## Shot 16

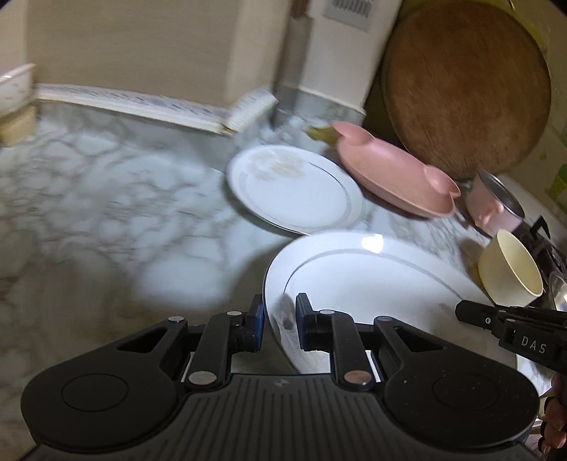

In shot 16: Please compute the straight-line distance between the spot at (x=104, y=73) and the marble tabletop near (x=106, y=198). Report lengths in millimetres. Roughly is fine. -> roughly 191 mm
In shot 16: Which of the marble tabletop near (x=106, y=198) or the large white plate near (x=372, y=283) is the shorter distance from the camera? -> The closer one is the large white plate.
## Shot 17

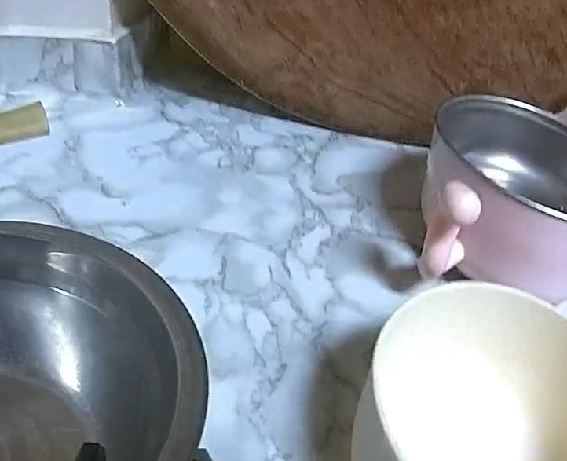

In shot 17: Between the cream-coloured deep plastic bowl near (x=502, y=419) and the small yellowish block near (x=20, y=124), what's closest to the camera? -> Closer: the cream-coloured deep plastic bowl
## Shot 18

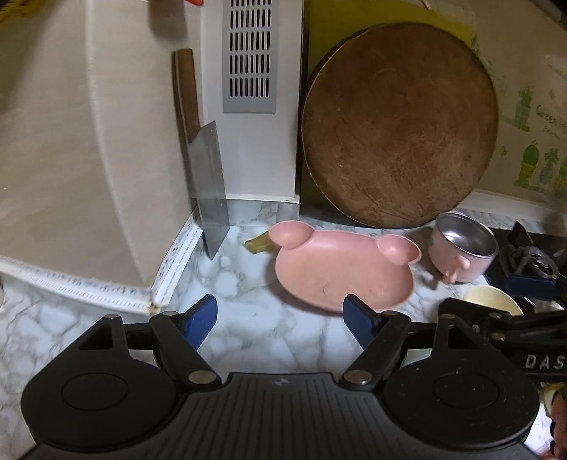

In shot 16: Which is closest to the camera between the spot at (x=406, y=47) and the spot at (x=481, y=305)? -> The spot at (x=481, y=305), it seems.
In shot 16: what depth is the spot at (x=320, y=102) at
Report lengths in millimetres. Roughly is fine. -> About 446 mm.
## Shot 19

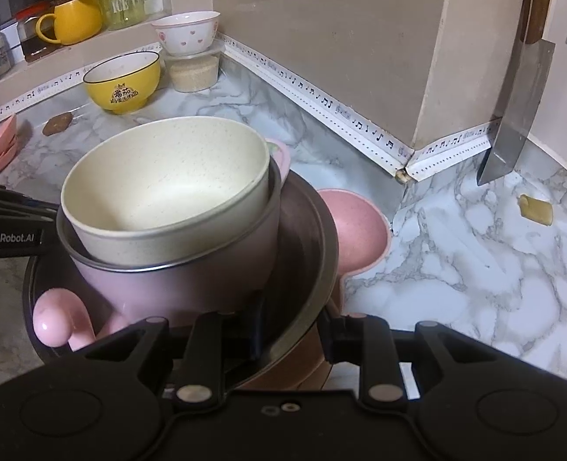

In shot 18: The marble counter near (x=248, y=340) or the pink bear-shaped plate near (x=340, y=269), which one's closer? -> the marble counter
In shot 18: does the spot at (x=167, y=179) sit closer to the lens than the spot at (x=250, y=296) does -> Yep
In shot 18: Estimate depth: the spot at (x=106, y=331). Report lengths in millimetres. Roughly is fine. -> 80 mm.
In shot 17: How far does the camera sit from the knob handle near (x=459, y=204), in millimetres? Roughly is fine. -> Depth: 248 mm.
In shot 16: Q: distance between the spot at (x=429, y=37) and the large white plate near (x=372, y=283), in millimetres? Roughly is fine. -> My estimate is 411 mm.
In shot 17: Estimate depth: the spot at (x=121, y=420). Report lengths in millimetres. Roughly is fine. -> The spot at (x=121, y=420) sits about 175 mm away.
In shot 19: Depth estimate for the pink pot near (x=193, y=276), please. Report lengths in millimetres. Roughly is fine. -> Estimated at 117 mm.
